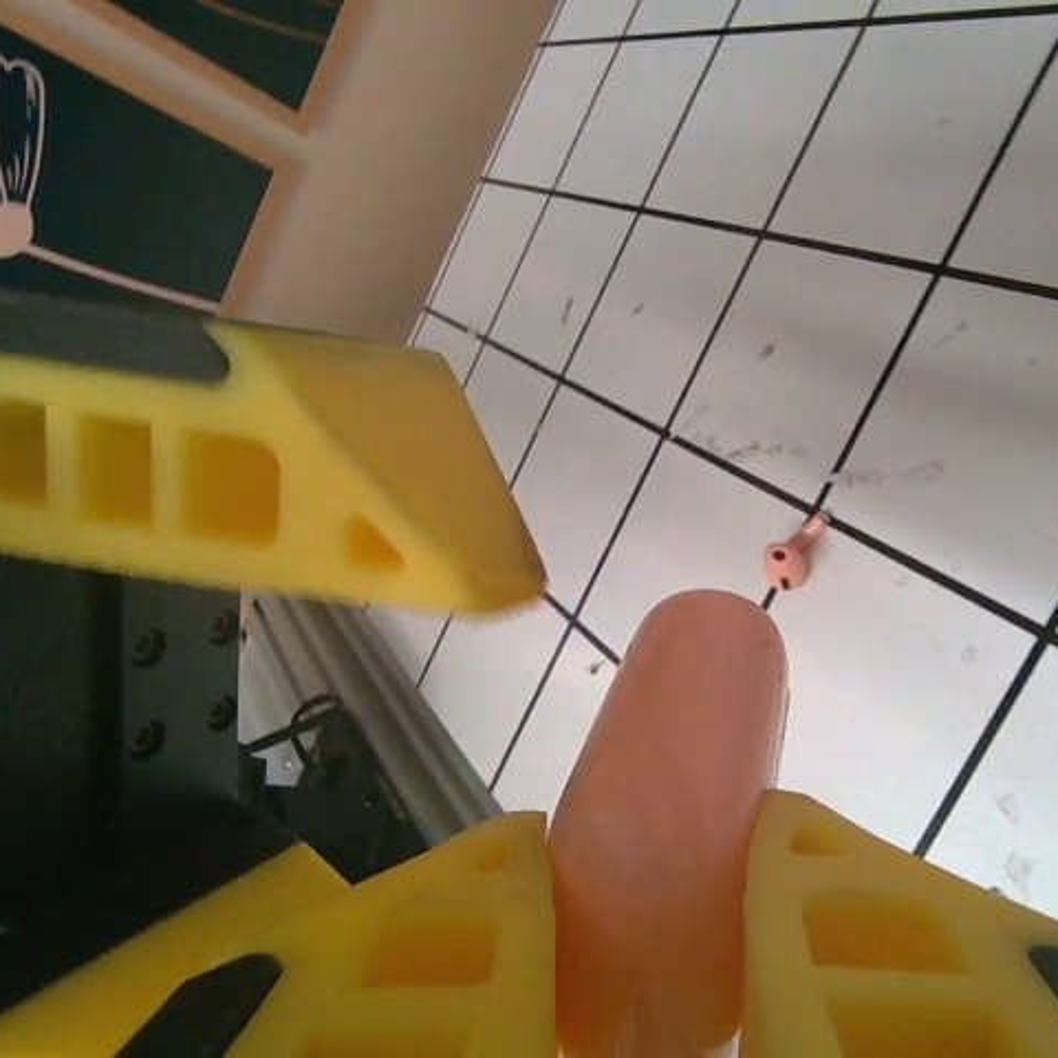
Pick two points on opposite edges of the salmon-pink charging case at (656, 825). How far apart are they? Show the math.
Physical size ≈ 1.9 cm
Edge pixels: (555, 809), (749, 840)
Size in the image = √((749 - 555)² + (840 - 809)²) = 196 px
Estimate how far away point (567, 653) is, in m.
0.42
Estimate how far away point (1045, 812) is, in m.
0.25
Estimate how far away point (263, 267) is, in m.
0.64
